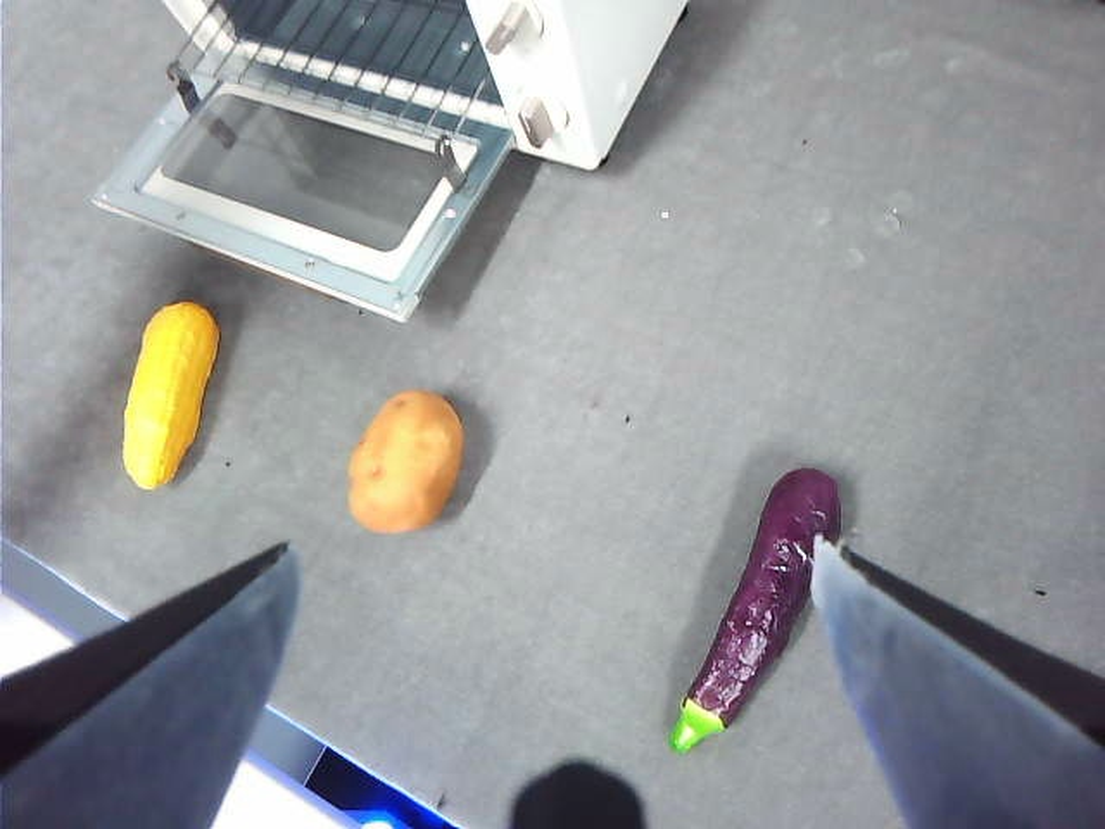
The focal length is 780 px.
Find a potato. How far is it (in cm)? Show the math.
Position in the image: (406, 461)
Edges: (405, 391), (405, 531)
Size in the image = 531 - 391 = 140 px
True size ≈ 8.7 cm
Depth = focal length * true size / size in the image = 780 * 8.7 / 140 = 48.5 cm
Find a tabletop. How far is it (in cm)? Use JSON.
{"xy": [726, 296], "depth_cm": 51.8}
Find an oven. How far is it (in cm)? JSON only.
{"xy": [579, 63], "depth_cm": 45.7}
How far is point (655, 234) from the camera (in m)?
0.545
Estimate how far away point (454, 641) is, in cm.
47.3
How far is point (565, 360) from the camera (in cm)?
52.5
